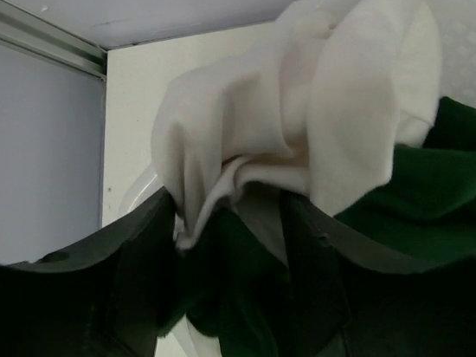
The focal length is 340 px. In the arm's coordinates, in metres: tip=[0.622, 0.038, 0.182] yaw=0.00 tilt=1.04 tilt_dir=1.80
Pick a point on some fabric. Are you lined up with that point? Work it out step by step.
Fabric: pixel (305, 113)
Spot straight below the gripper: (230, 196)
Gap right in the image ~ 0.037 m
Gap up in the image ~ 0.029 m
Image right, in the arm's axes = (cos(yaw), sin(yaw)) = (cos(0.00), sin(0.00)) = (1.000, 0.000)
Image up, in the arm's axes = (-sin(yaw), cos(yaw)) = (0.000, 1.000)
Move = gap right * image right + gap up * image up = 0.037 * (1.000, 0.000) + 0.029 * (0.000, 1.000) = (0.037, 0.029) m
New position = tip + move = (0.622, 0.038) + (0.037, 0.029) = (0.659, 0.067) m
Length of the move = sqrt(0.037**2 + 0.029**2) = 0.047 m
Lined up (within 0.02 m)? 0.047 >= 0.02, so no
